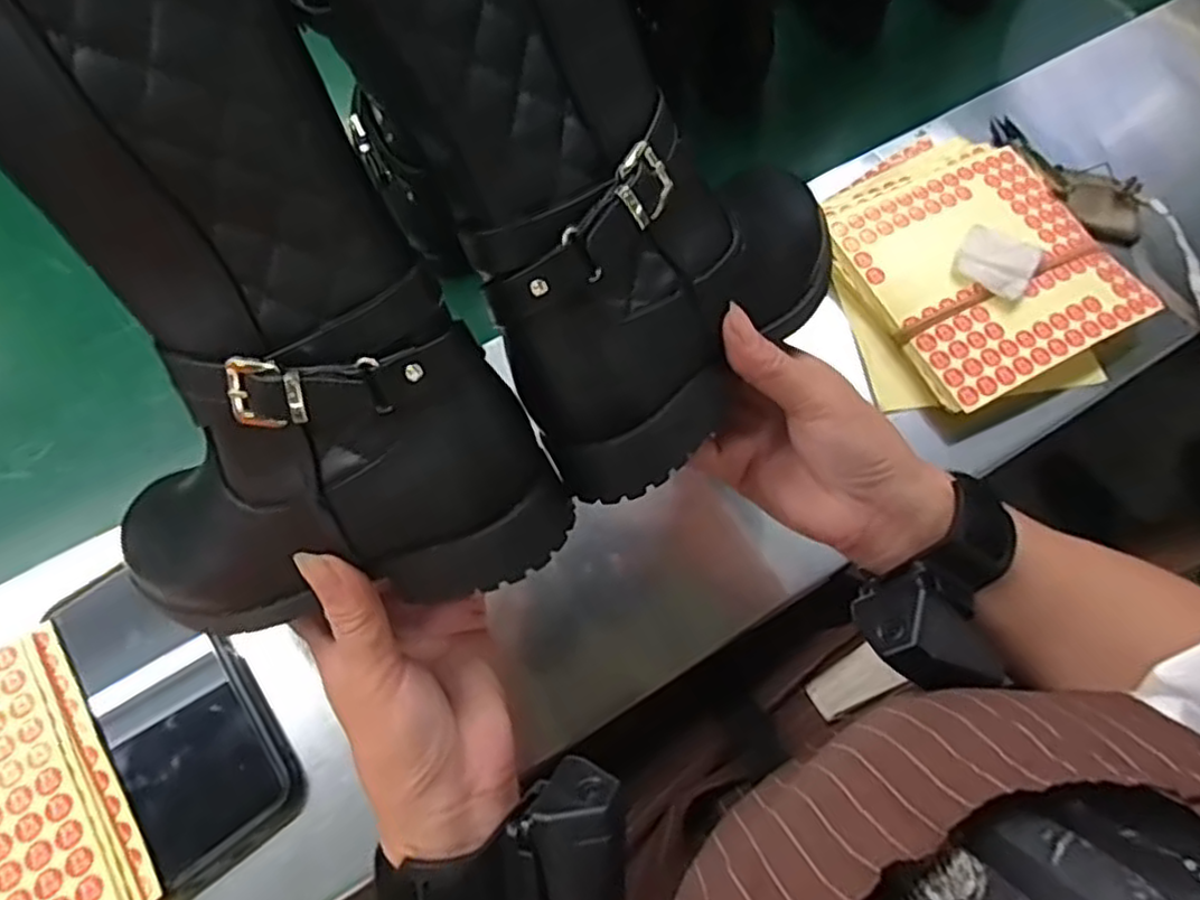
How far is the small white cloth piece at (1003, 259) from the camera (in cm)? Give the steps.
Edge pixels: (959, 246), (1033, 278)
Real size ≈ 5.4 cm
Size in pixels = √((1033 - 959)² + (278 - 246)²) = 81 px
Focal length ≈ 750 px
Distance = focal length × real size / size in pixels = 750 × 5.4 / 81 = 50.0 cm
